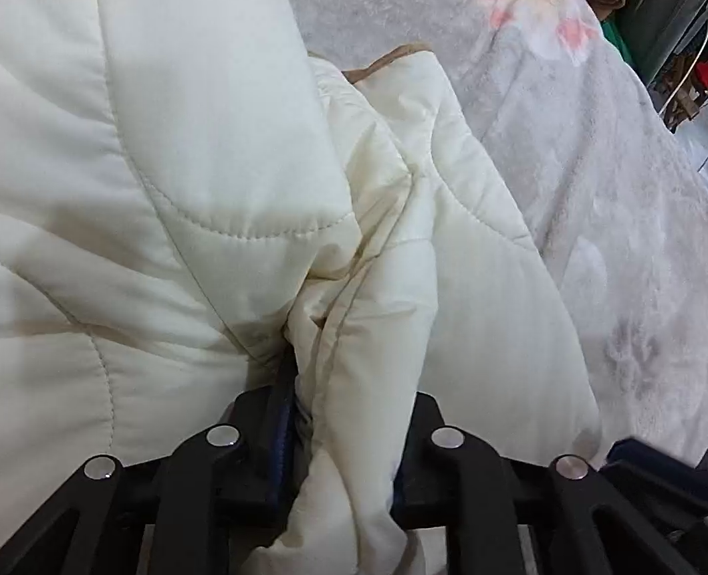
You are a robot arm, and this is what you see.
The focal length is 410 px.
From where the picture was taken, the spot at [362, 344] is about 0.096 meters away.
From where the picture was taken, the spot at [509, 20] is about 0.306 meters away.
From where the picture was taken, the spot at [466, 257] is about 0.144 meters away.
From where the picture was taken, the spot at [466, 391] is about 0.137 meters away.
From where the picture was taken, the spot at [505, 49] is about 0.290 meters away.
